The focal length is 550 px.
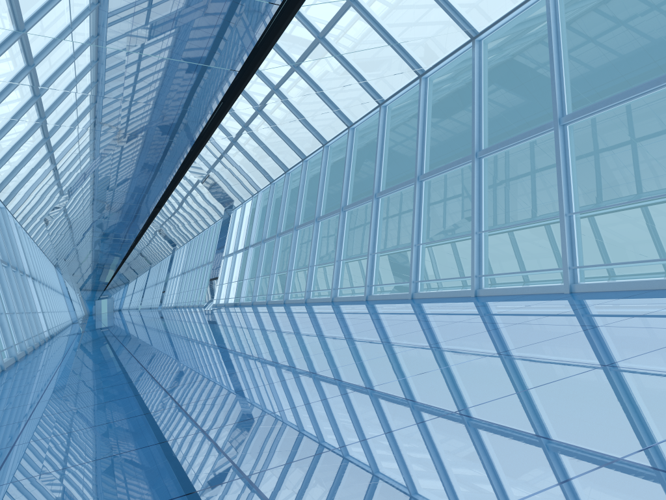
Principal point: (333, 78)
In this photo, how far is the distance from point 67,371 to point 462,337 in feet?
18.5

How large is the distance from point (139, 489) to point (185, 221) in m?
24.9

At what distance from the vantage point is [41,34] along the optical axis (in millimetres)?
6918

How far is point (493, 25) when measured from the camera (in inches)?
397

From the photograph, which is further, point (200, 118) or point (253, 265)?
point (253, 265)

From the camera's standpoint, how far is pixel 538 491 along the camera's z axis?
1.65 metres

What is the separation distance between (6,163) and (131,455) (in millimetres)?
12335

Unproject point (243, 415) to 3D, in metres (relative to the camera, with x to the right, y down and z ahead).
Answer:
(-0.53, 1.98, 3.24)

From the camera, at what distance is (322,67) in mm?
8880

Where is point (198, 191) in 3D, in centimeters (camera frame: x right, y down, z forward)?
(-430, 361, 1761)

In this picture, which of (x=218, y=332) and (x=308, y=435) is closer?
(x=308, y=435)

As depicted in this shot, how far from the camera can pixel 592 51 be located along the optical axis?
55.0m

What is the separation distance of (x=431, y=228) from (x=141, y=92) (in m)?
33.6

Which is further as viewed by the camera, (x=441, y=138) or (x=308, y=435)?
(x=441, y=138)

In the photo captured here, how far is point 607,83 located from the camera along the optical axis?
54160mm

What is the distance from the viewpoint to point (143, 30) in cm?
675

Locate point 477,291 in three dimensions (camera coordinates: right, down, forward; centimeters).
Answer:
(226, 335, 865)

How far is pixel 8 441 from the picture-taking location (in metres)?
3.61

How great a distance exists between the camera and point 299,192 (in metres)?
18.6

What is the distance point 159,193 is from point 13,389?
972 centimetres

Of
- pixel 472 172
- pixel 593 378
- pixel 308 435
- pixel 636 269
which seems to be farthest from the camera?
pixel 636 269

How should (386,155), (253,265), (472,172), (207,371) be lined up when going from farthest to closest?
(386,155)
(253,265)
(472,172)
(207,371)

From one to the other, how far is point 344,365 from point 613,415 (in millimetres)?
2571
